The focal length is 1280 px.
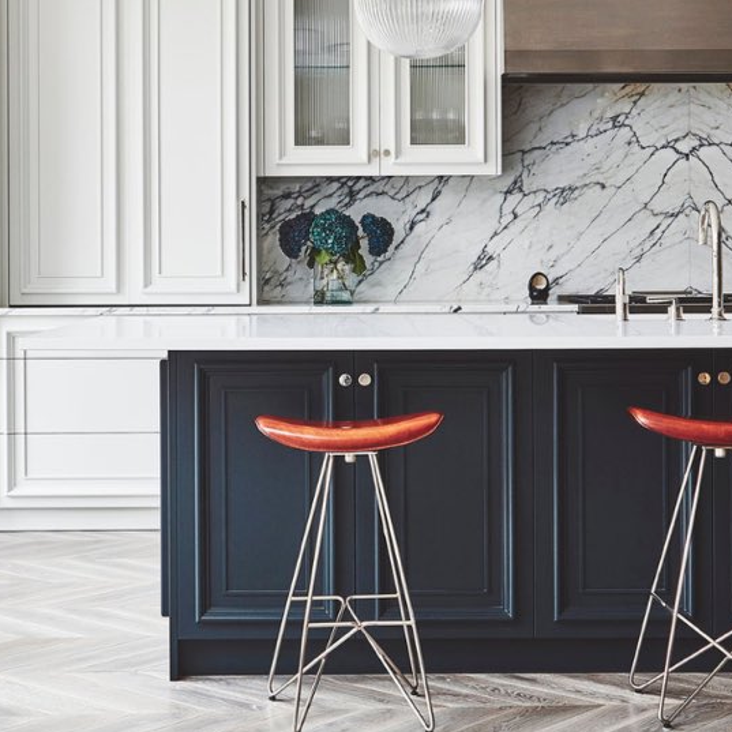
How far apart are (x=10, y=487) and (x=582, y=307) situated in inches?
93.9

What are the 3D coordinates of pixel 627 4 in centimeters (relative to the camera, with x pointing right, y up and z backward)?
(103, 143, -510)

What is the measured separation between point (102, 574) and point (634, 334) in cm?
220

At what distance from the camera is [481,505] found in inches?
127

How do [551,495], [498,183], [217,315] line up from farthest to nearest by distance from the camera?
[498,183]
[217,315]
[551,495]

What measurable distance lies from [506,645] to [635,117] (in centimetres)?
301

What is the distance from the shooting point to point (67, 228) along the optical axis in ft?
16.7

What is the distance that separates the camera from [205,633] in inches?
127

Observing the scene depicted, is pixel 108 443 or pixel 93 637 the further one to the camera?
pixel 108 443

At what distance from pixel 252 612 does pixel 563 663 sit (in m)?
0.81

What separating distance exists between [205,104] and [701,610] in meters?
2.87

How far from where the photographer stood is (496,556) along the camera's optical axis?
3.22 m

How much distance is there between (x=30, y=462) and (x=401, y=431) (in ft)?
8.63

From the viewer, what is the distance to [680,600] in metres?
3.25

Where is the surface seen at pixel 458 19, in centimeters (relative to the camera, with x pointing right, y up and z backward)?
(24, 91, -337)

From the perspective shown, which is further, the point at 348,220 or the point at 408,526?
the point at 348,220

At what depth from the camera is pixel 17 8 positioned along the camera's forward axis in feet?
16.5

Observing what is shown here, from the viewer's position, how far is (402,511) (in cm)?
322

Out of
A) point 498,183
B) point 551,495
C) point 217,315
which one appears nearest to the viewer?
point 551,495

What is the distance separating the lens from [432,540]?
3.22 meters

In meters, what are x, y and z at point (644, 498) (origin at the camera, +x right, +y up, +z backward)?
(0.69, -0.33, -3.23)

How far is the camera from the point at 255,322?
3.54m

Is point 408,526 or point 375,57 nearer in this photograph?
point 408,526
